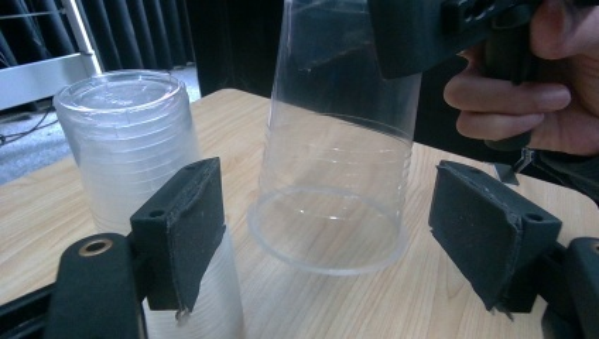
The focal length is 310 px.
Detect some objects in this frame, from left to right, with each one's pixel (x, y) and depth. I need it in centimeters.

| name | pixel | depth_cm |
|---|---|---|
| white metal frame | [36, 81] | 133.7 |
| black curtain | [126, 34] | 188.6 |
| stacked clear plastic cups | [127, 134] | 11.7 |

